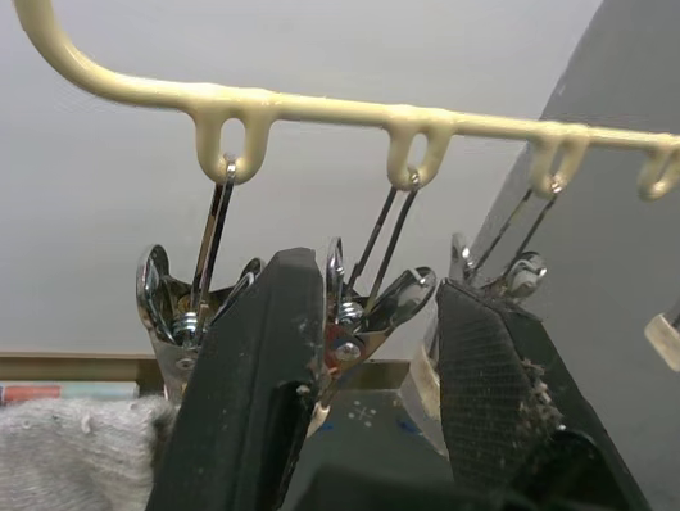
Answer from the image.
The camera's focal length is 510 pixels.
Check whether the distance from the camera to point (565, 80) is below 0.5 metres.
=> no
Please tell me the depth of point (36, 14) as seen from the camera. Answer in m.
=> ~0.100 metres
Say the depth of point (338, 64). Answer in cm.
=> ~63.1 centimetres
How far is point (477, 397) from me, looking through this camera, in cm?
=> ~7.9 centimetres
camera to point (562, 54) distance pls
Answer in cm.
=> ~73.1 centimetres
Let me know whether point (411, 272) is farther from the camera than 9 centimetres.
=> yes
